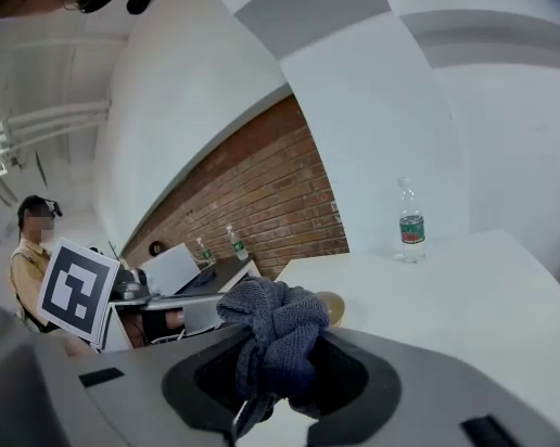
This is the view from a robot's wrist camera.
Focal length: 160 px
Question: Roughly how much farther back than the spot at pixel 177,283 is the spot at pixel 204,250? A rough figure will do. Spell it out.
Answer: twenty-nine centimetres

Question: Okay, the spot at pixel 219,252 versus the cloth at pixel 287,330: which one's closer to the camera?
Answer: the cloth at pixel 287,330

Question: the spot at pixel 420,310 vs the spot at pixel 423,278, which is further away
Answer: the spot at pixel 423,278

Question: What's the depth to the spot at pixel 322,180? A rough figure will do. Spell it out.
Answer: seventy-one centimetres

Question: How much distance separates the camera from the spot at pixel 282,178? A rough figure will do. Spell it out.
Answer: seventy-nine centimetres

Question: Determine the distance from the cloth at pixel 287,330 to the spot at pixel 204,250. A rough figure will do. Spell it out.
Answer: one hundred twenty-four centimetres

